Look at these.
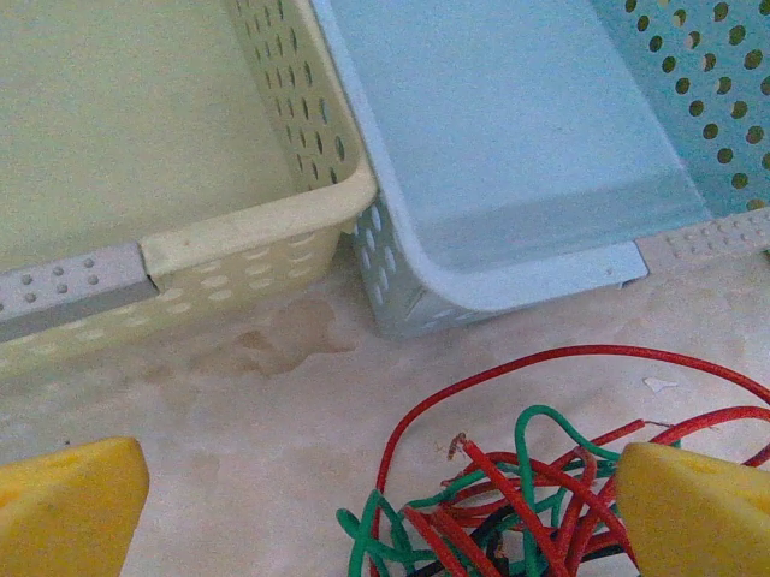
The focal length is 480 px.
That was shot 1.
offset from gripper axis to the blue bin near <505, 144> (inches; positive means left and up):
(-2.5, 1.4)
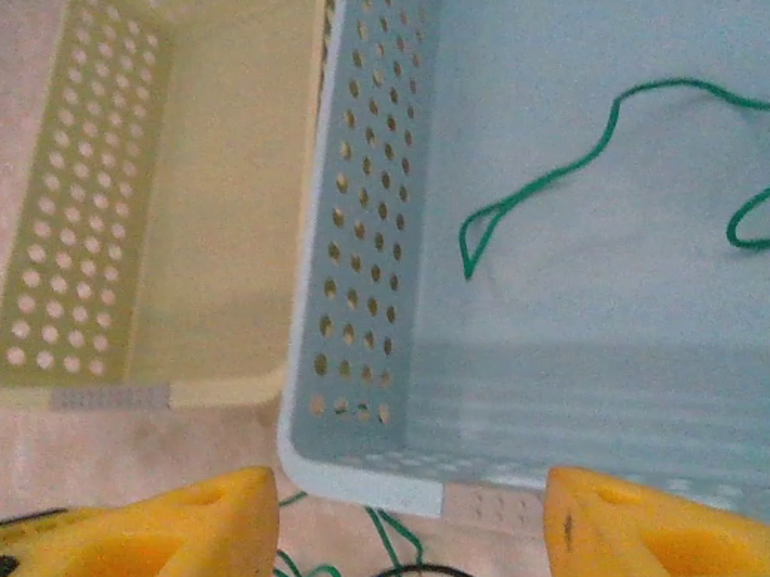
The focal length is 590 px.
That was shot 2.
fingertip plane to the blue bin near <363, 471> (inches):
2.9
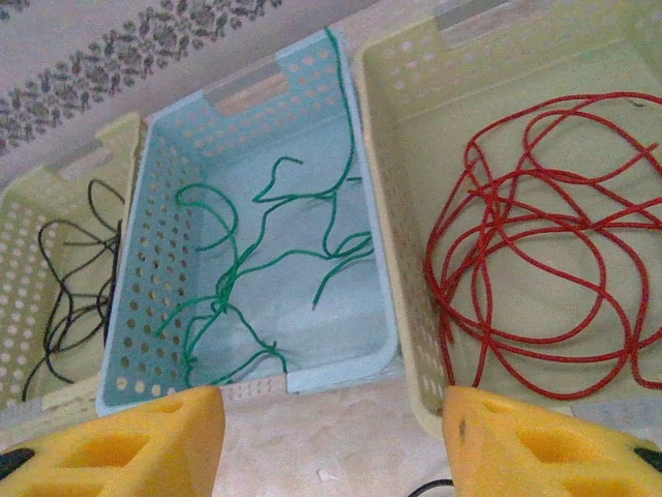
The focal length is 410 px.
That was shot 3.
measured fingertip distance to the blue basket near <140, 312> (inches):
10.7
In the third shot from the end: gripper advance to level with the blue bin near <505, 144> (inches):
7.1
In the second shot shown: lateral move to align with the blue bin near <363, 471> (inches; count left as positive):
0.6
